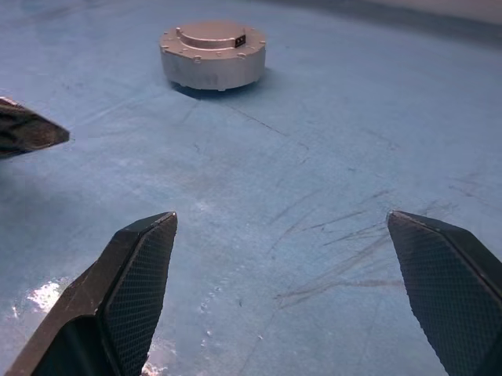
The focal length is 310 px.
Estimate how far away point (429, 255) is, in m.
0.079
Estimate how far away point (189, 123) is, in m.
0.241
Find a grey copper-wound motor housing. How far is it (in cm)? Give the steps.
Location: (213, 55)
Edge pixels: (161, 56), (264, 56)
Span in the image = 264 − 161 = 103 px
True span ≈ 9.1 cm
Depth = focal length × true span ÷ span in the image = 310 × 9.1 ÷ 103 = 27.4 cm
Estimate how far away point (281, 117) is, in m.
0.248
